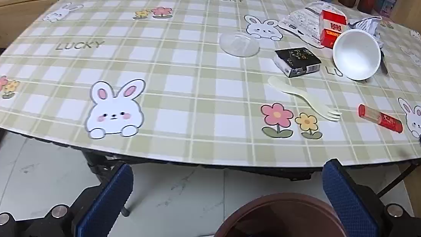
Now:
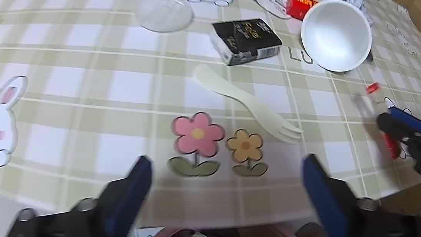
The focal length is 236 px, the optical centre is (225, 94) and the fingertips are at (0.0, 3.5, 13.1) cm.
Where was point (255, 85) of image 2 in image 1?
[307, 89]
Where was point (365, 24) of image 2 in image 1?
[376, 44]
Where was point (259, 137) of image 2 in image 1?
[314, 117]
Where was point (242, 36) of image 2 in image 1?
[295, 57]
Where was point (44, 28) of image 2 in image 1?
[149, 50]
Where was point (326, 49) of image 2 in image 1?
[351, 66]
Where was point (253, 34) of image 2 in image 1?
[302, 56]
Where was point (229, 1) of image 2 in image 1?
[280, 37]
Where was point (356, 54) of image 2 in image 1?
[372, 67]
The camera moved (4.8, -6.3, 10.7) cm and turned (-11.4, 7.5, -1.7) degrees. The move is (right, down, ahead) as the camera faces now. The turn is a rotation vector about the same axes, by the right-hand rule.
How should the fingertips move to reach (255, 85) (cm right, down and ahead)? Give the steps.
Same point in image 1: (307, 89)
Lens distortion: small
With the camera's turn undone = (307, 89) rotated by (11.4, -7.5, 1.7) degrees = (276, 44)
Shift in y = 44 - 85 = -41 px
Pixels from centre = 44 - 94 = -50 px
Depth = (focal length * move down - pixels from centre * move ahead) / shift = (236 * (-6.3) - (-50) * 10.7) / (-41) = (-1486.8 - (-535)) / (-41) = -951.8 / (-41) = 23.2 cm
Right of the camera = (x - centre x) * depth / focal length = (255 - 225) * 23.2 / 236 = 2.9 cm
Down from the camera = (y - centre y) * depth / focal length = (85 - 94) * 23.2 / 236 = -0.9 cm
Offset = (right, down, depth) - fingertips = (2.9, -0.9, 23.2) - (0.0, 3.5, 13.1) = (2.9, -4.4, 10.1) cm
Would the fingertips close on that exact spot? no
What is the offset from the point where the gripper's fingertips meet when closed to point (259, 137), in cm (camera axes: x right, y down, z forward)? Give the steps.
Same point in image 1: (314, 117)
Lens distortion: small
With the camera's turn undone = (314, 117) rotated by (11.4, -7.5, 1.7) degrees = (280, 72)
Shift in y = 72 - 137 = -65 px
Pixels from centre = 72 - 94 = -22 px
Depth = (focal length * move down - pixels from centre * move ahead) / shift = (236 * (-6.3) - (-22) * 10.7) / (-65) = (-1486.8 - (-235.4)) / (-65) = -1251.4 / (-65) = 19.3 cm
Right of the camera = (x - centre x) * depth / focal length = (259 - 225) * 19.3 / 236 = 2.8 cm
Down from the camera = (y - centre y) * depth / focal length = (137 - 94) * 19.3 / 236 = 3.5 cm
Offset = (right, down, depth) - fingertips = (2.8, 3.5, 19.3) - (0.0, 3.5, 13.1) = (2.8, 0.0, 6.2) cm
Would the fingertips close on that exact spot? no
